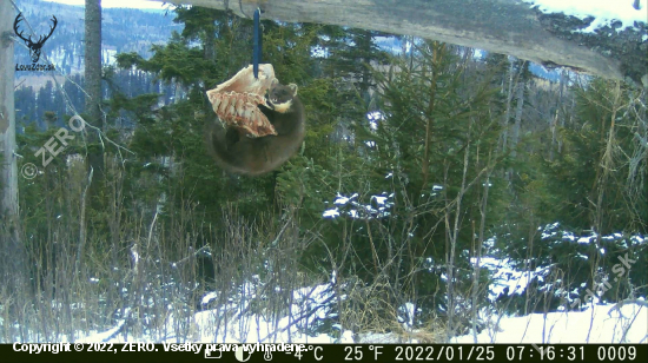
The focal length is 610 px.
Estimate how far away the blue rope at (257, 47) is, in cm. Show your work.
Opposite edges: (257, 8), (256, 78)
Real span ≈ 34.6 cm
Apparent span = √((257 − 256)² + (78 − 8)²) = 70 px
Depth = focal length × real span ÷ apparent span = 610 × 34.6 ÷ 70 = 301.5 cm
